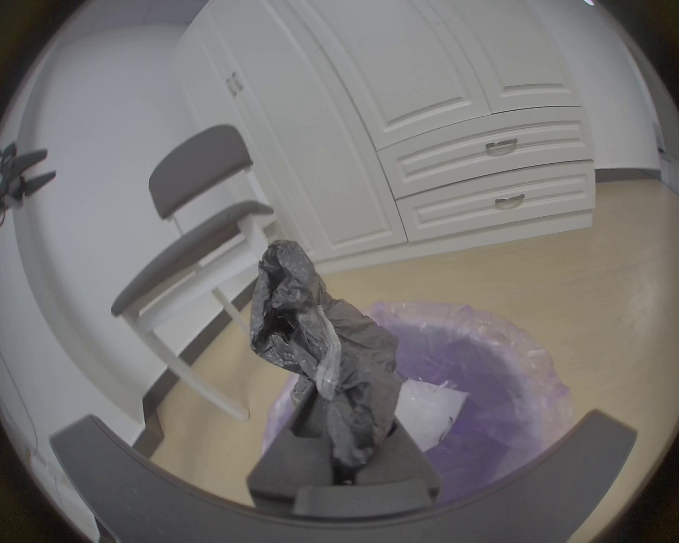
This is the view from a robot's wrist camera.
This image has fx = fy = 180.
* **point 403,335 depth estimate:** 19.0 centimeters
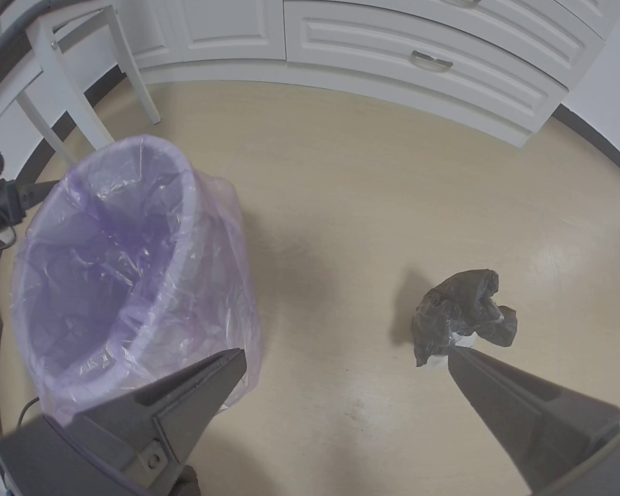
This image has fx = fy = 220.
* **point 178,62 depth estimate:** 59.9 centimeters
